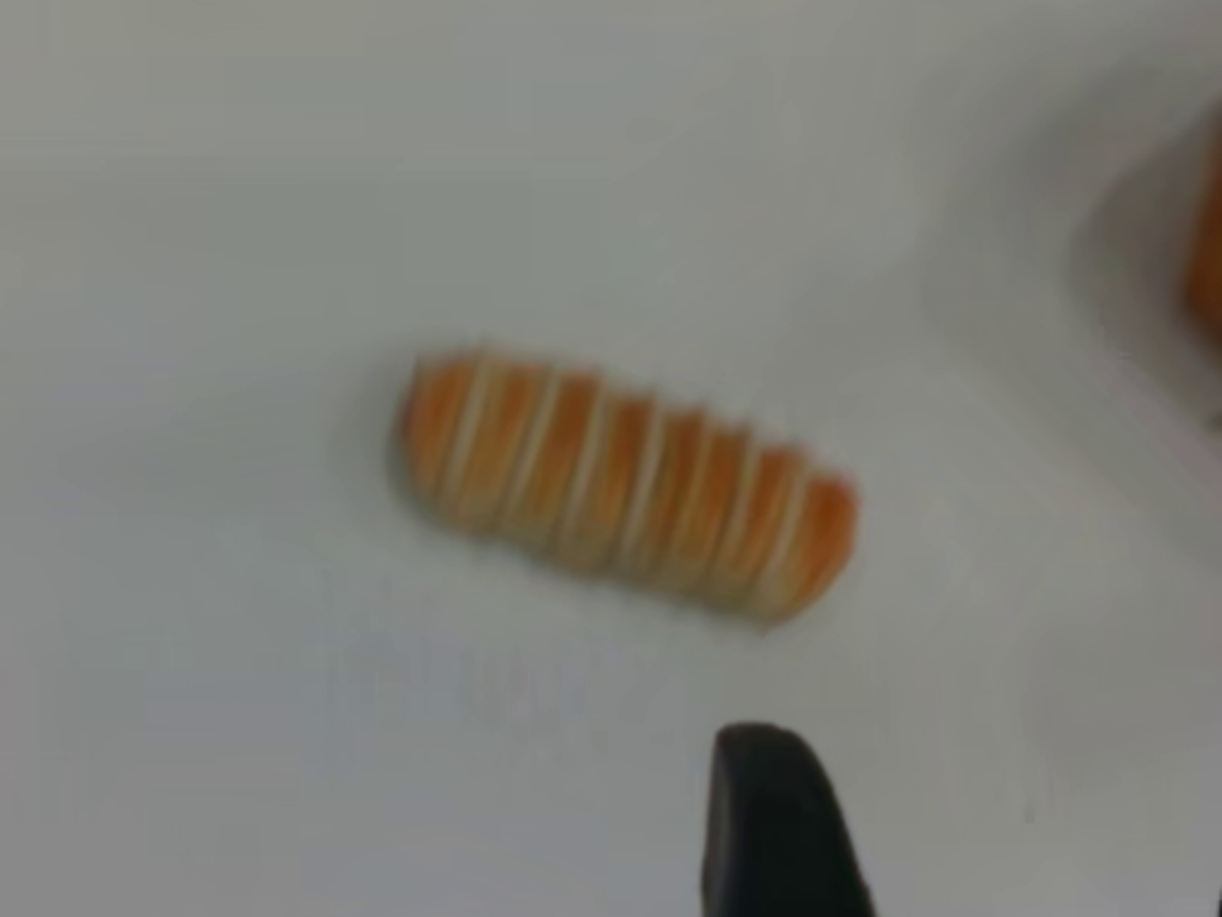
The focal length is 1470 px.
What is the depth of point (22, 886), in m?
0.36
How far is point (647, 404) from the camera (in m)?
0.42
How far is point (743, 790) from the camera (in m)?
0.11
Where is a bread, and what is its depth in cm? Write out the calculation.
Location: (594, 476)
Edges: (405, 409), (846, 559)
Size in pixels = √((846 - 405)² + (559 - 409)²) = 466 px
Actual size ≈ 13.3 cm
Distance = focal length × actual size / size in pixels = 1470 × 13.3 / 466 = 42.0 cm
